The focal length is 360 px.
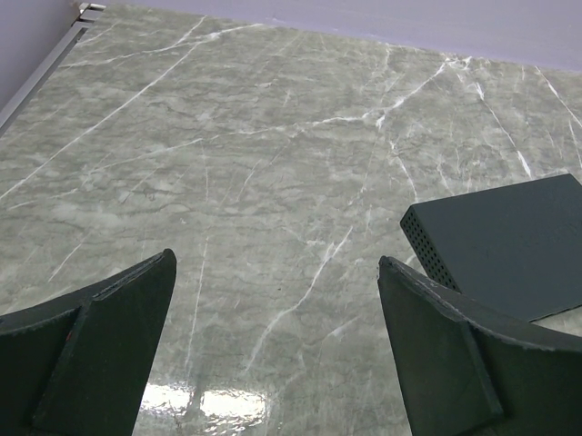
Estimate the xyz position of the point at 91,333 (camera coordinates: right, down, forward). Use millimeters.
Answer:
(-50, 28, 88)

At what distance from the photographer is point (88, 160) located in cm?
28.5

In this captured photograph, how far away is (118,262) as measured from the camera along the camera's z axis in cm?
23.9

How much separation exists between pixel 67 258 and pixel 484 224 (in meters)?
0.292

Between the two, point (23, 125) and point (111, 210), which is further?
point (23, 125)

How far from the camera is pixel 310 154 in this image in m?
0.314

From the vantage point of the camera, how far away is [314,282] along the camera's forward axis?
0.246 metres

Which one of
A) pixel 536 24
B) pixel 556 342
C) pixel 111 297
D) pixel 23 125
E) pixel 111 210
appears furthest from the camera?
pixel 536 24

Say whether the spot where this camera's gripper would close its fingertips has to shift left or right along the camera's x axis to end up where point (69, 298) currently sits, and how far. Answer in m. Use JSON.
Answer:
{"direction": "left", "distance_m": 0.053}

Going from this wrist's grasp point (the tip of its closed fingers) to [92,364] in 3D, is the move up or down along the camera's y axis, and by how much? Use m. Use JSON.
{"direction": "down", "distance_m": 0.019}

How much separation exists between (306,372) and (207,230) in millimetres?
119

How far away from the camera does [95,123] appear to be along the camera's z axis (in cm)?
30.9

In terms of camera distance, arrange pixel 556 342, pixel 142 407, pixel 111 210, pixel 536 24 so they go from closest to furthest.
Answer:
pixel 556 342 → pixel 142 407 → pixel 111 210 → pixel 536 24

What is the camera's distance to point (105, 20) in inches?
15.75

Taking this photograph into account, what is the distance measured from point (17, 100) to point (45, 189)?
13.1 centimetres

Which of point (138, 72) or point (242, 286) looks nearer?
point (242, 286)

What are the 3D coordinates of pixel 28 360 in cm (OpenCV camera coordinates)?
(-5.0, 2.7, 6.8)

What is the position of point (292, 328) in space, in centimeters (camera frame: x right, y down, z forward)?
(0.2, 6.9, 22.6)

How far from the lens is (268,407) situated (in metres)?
0.199

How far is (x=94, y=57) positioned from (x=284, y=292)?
31.6 cm

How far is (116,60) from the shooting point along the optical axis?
36.2 cm

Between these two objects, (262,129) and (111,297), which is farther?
(262,129)

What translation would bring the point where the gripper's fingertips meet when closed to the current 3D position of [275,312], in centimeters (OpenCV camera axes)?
(-0.3, 4.2, 8.2)

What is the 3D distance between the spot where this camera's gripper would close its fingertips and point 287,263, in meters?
0.103

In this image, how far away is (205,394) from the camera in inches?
7.86

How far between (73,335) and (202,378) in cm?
14.0

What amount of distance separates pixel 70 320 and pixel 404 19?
0.468 meters
